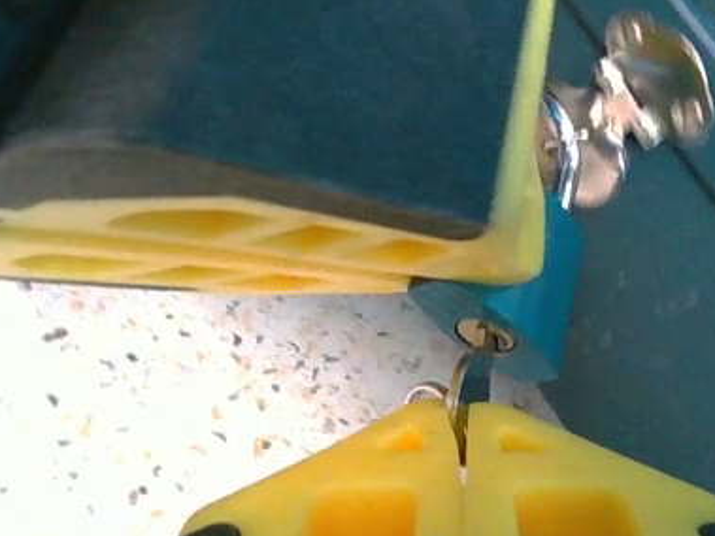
In top-left-origin pixel coordinates, is the y of the padlock at 544,276 minus the y of the thin key at 468,374 positive or negative?
A: positive
B: negative
B: negative
To slip past the keyhole at 487,335 without contact, should the gripper travel along the left or right part of the frame?
A: left
B: right
A: left
Would the keyhole at 487,335 survive a crop that discards the right half of the image?
A: yes
B: no
B: no
Turning the camera which way, right or left, would fail to move the padlock at 544,276 toward the centre of the frame?
A: left
B: right
A: left
